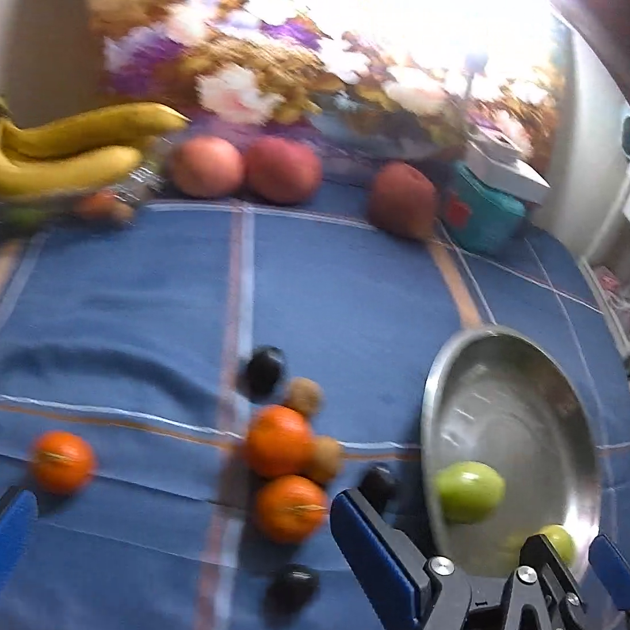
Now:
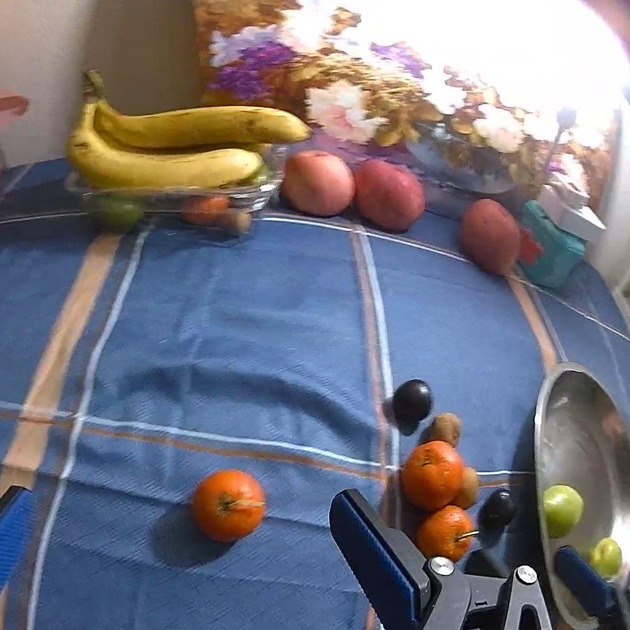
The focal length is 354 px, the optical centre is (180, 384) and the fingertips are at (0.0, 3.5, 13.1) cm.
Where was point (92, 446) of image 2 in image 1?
out of view
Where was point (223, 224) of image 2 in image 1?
[109, 217]
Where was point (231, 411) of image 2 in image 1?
[82, 383]
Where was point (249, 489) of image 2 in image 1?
[74, 448]
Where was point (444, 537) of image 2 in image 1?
[279, 508]
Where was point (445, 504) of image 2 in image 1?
[283, 473]
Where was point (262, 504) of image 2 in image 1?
[84, 461]
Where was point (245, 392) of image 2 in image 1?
[97, 366]
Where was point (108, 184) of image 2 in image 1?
[8, 194]
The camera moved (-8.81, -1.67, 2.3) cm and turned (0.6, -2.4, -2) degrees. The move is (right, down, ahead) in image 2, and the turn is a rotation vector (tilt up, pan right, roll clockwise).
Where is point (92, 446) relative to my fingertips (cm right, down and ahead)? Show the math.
Match in image 1: out of view, so can't triangulate
Estimated depth ≈ 20.9 cm
Right of the camera = (x - centre x) · depth / focal length = (92 - 180) · 20.9 / 354 = -5.2 cm
Down from the camera = (y - centre y) · depth / focal length = (446 - 384) · 20.9 / 354 = 3.7 cm
Offset = (right, down, depth) - fingertips = (-5.2, 3.7, 20.9) - (0.0, 3.5, 13.1) = (-5.2, 0.2, 7.8) cm
Between the fingers? no
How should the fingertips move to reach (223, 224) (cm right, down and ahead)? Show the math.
Match in image 1: (109, 217)
Lens distortion: too large to triangulate
Estimated depth ≈ 28.1 cm
Right of the camera ≈ 3.7 cm
Down from the camera ≈ -13.8 cm
Offset = (right, down, depth) - fingertips = (3.7, -13.8, 28.1) - (0.0, 3.5, 13.1) = (3.7, -17.3, 15.0) cm
Between the fingers? no
